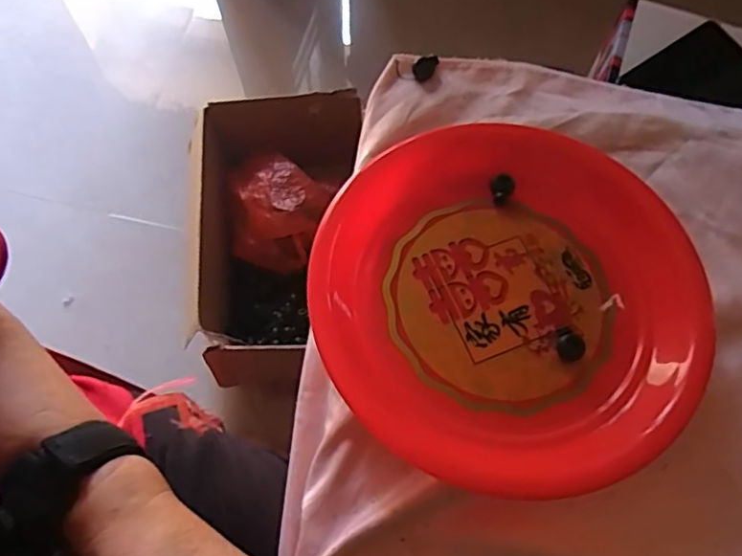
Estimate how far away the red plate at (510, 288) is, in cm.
40.7
